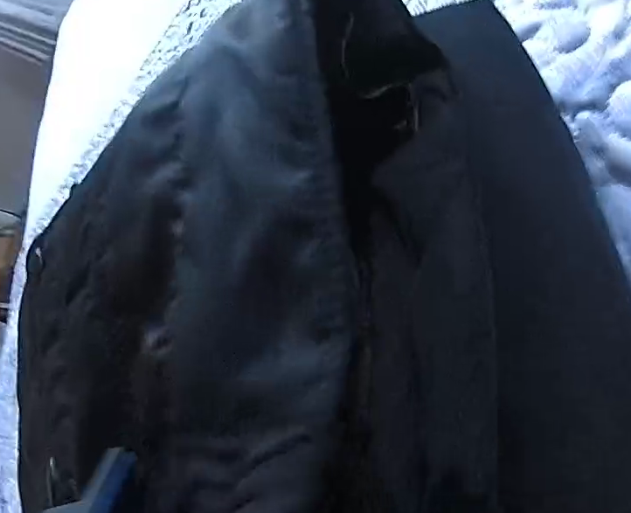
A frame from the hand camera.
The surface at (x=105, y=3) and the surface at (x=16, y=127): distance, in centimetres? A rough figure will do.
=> 139 centimetres
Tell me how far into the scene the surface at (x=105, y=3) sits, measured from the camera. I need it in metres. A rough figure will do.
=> 1.04 metres
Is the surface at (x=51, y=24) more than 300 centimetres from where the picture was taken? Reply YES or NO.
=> NO
